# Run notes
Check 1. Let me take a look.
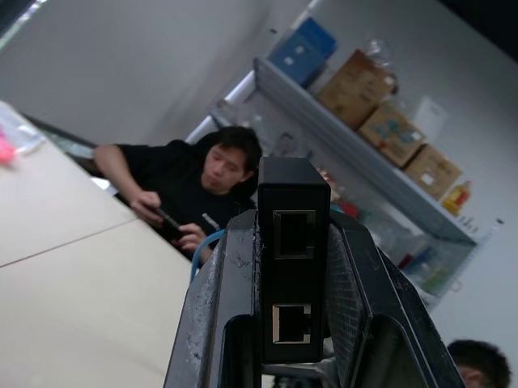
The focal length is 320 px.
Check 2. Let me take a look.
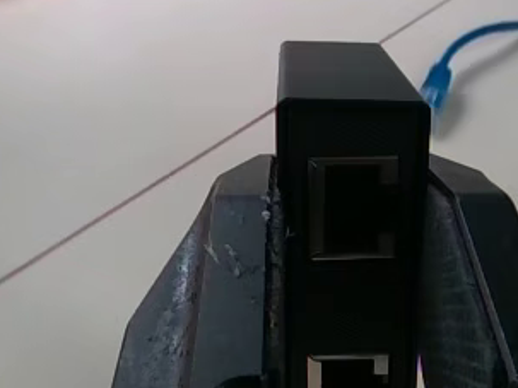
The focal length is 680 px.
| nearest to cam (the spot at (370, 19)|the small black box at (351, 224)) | The small black box at (351, 224) |
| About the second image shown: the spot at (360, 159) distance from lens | 8.3 cm |
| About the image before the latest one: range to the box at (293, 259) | 9.1 cm |
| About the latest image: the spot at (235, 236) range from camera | 7.3 cm |
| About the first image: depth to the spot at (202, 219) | 109.1 cm |
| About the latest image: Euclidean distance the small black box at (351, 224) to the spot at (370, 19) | 30.3 cm |
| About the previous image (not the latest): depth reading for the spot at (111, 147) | 107.9 cm |
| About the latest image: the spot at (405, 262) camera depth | 8.5 cm |
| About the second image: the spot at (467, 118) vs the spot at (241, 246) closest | The spot at (241, 246) |
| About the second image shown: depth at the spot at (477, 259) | 6.8 cm |
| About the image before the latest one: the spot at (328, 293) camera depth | 9.0 cm |
